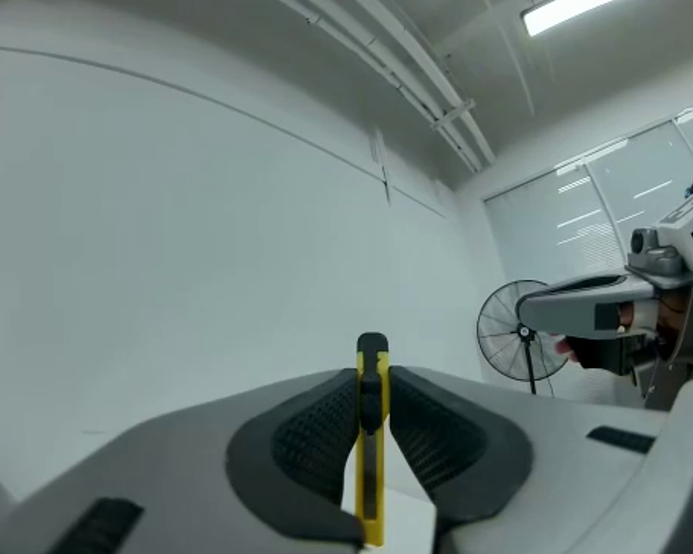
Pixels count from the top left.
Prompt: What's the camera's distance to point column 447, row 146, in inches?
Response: about 88.4 inches

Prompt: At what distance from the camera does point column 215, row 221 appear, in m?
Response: about 0.647 metres

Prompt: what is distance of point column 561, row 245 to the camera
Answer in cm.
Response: about 145.9 centimetres

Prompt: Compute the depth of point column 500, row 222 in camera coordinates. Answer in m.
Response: about 1.853 metres

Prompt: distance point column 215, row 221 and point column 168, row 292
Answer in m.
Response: about 0.252 metres

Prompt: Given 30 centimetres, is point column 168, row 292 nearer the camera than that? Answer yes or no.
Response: no

